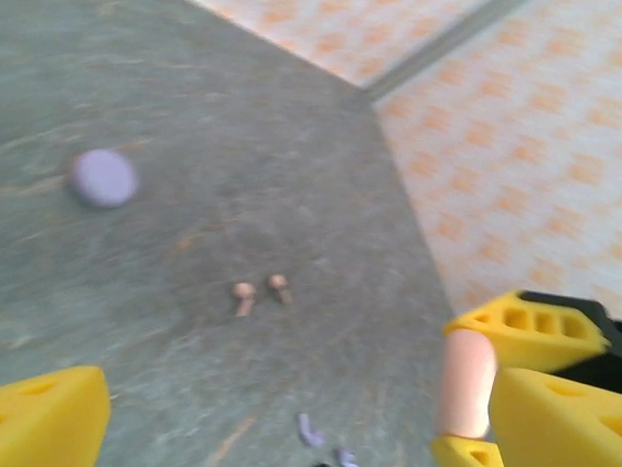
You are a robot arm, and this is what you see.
Where along the depth axis is the pink case at (465, 382), counting from the camera? Tell me briefly.
=> 17.1 centimetres, roughly.
In this image, which is closer: the point at (249, 430) or the point at (358, 359)? Answer in a sentence.
=> The point at (249, 430) is nearer.
How far from the camera would you say the point at (149, 367) is? Tell me briefly.
=> Estimated at 32.6 centimetres.
What's the additional depth of the point at (592, 117) compared with the point at (56, 110)? Tell me briefly.
=> Roughly 38.1 centimetres.
How much distance separates the camera from the point at (225, 48)? Tell me briefly.
=> 57.6 centimetres from the camera.
I'm checking: the point at (377, 367) further than 40 centimetres from the camera? (Y/N)
=> Y
Tell me the distance between the point at (225, 48) and the pink case at (465, 382). Tell me briefly.
=> About 53.8 centimetres, straight-line.
